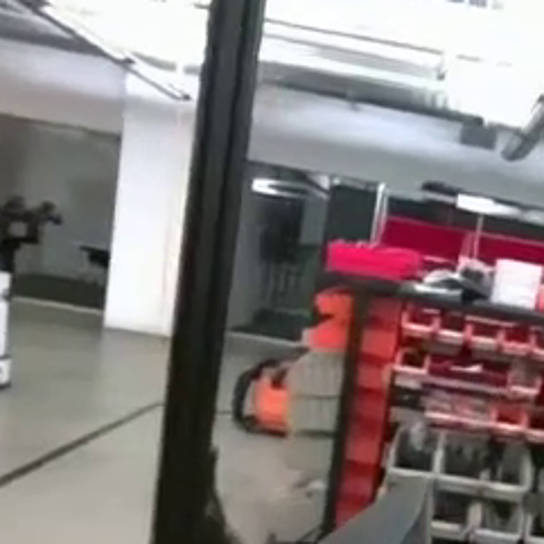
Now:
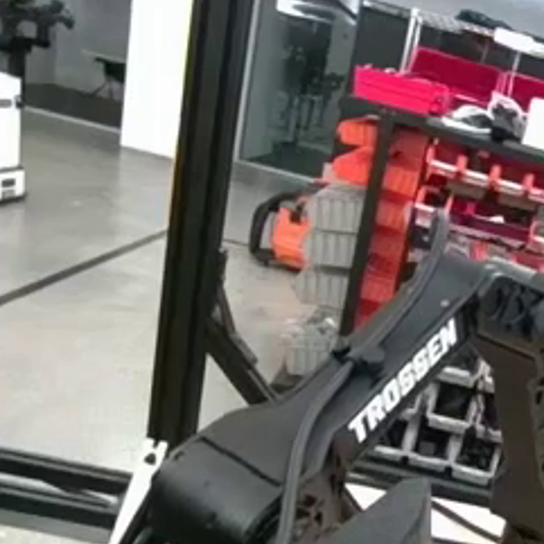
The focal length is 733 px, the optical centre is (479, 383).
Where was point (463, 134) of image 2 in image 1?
[436, 297]
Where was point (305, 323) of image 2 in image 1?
[292, 488]
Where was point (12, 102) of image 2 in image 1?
[0, 296]
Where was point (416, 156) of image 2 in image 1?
[391, 320]
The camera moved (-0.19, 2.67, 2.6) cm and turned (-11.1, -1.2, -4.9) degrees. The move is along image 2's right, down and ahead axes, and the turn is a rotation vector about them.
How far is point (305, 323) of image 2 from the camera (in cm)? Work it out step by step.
Same point in image 1: (292, 488)
Lens distortion: small
Without the rotation = (292, 488) rotated by (11.1, 1.2, 4.9) degrees = (307, 330)
Shift in y = 330 − 323 = 7 px, too small to triangulate
Estimated depth ≈ 292.7 cm
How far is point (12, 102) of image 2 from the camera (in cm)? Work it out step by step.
Same point in image 1: (0, 296)
Lens distortion: too large to triangulate
Estimated depth ≈ 410.1 cm
